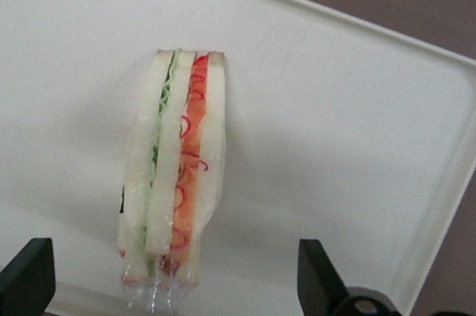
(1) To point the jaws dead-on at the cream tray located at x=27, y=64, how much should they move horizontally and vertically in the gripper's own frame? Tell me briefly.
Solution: Move 11.1 cm to the left and 6.4 cm up.
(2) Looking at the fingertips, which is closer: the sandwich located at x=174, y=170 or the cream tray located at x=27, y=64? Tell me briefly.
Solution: Pretty sure it's the sandwich.
